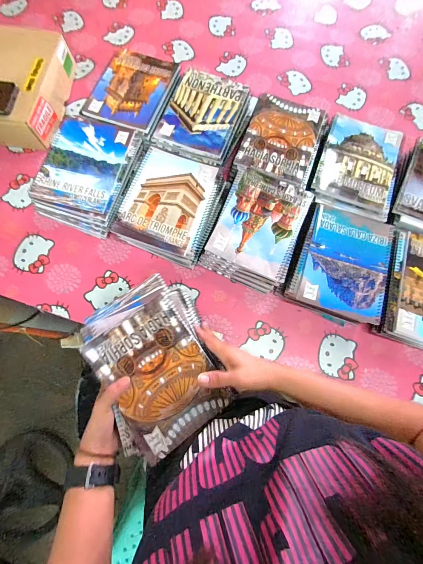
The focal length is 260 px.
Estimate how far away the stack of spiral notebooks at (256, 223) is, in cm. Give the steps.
Edge pixels: (276, 180), (238, 282)
Real size ≈ 22.2 cm
Apparent size = √((276 - 238)² + (282 - 180)²) = 109 px
Depth = focal length · real size / apparent size = 260 · 22.2 / 109 = 53.0 cm
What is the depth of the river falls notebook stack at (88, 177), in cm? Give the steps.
Edge pixels: (109, 123), (63, 224)
Real size ≈ 23.1 cm
Apparent size = √((109 - 63)² + (224 - 123)²) = 111 px
Depth = focal length · real size / apparent size = 260 · 23.1 / 111 = 54.1 cm
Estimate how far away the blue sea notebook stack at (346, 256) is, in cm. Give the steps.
Edge pixels: (363, 216), (330, 313)
Real size ≈ 20.2 cm
Apparent size = √((363 - 330)² + (313 - 216)²) = 102 px
Depth = focal length · real size / apparent size = 260 · 20.2 / 102 = 51.5 cm
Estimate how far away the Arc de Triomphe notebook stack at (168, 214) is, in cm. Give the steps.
Edge pixels: (191, 159), (151, 253)
Real size ≈ 20.8 cm
Apparent size = √((191 - 151)² + (253 - 159)²) = 102 px
Depth = focal length · real size / apparent size = 260 · 20.8 / 102 = 53.0 cm
